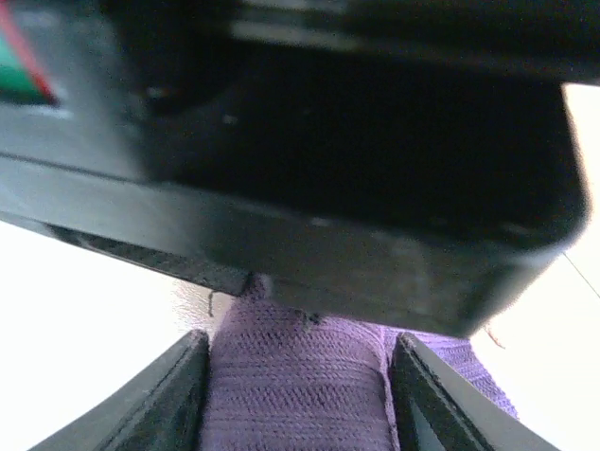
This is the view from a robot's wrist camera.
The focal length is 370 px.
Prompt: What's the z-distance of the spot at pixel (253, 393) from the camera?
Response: 7.5 centimeters

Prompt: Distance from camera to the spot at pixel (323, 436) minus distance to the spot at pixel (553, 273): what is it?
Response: -12.5 centimeters

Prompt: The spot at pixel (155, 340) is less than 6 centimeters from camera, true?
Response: No

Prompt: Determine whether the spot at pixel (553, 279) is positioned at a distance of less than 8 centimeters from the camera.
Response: No

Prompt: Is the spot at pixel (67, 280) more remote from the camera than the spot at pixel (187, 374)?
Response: Yes

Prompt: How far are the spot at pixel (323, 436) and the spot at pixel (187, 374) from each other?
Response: 3.0 centimeters

